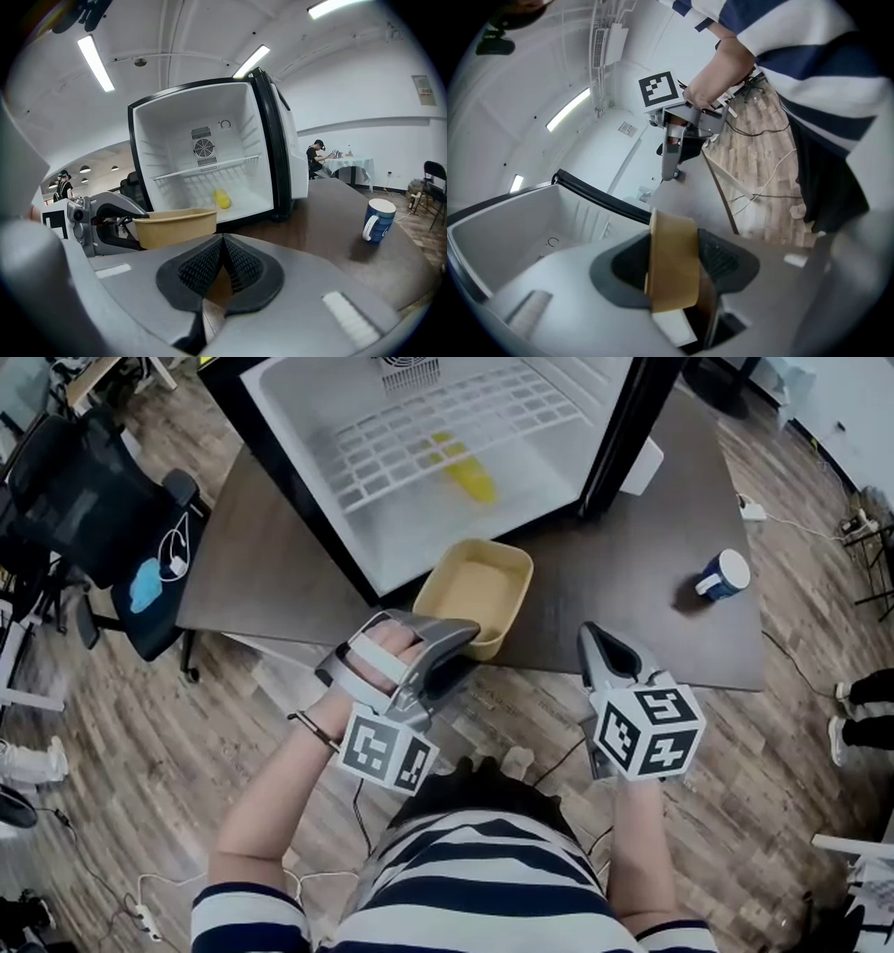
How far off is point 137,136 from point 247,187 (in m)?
0.50

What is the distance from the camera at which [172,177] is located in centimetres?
45.6

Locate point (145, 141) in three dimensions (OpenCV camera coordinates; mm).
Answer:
(-262, -129, 294)

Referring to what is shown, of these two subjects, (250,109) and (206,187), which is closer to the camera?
(250,109)

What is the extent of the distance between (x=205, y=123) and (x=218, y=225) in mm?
447

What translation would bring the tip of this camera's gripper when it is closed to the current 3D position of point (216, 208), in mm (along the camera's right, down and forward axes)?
(-19, 61, 304)

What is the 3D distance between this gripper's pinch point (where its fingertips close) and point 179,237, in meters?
0.08

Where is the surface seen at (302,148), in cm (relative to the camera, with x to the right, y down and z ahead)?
(227.3, -88.4, 254.3)

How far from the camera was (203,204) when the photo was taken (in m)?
0.48

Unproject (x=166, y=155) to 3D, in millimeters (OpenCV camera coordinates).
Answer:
(-270, -117, 460)

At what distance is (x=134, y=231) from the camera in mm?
414

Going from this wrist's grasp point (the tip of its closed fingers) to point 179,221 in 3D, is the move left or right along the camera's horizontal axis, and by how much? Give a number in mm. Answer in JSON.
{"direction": "left", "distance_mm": 61}

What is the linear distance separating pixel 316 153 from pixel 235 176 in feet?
8.57

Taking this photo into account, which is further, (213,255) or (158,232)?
(158,232)

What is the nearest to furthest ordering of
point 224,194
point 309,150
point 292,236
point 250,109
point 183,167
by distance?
point 292,236 → point 250,109 → point 224,194 → point 183,167 → point 309,150

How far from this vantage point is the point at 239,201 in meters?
0.43

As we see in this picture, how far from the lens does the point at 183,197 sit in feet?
1.62

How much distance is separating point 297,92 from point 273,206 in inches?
136.62

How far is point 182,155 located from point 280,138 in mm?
420

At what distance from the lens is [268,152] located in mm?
304

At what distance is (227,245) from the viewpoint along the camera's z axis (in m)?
0.10

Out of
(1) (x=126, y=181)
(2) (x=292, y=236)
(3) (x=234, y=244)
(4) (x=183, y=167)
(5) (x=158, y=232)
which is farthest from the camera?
(1) (x=126, y=181)

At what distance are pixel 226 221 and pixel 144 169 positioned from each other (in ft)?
1.00

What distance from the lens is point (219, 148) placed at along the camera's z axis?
491 millimetres

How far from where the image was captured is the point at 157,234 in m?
0.13

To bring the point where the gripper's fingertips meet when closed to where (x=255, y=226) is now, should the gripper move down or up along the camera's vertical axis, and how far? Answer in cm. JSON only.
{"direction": "down", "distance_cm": 10.8}

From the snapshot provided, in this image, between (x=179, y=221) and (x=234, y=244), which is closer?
(x=234, y=244)
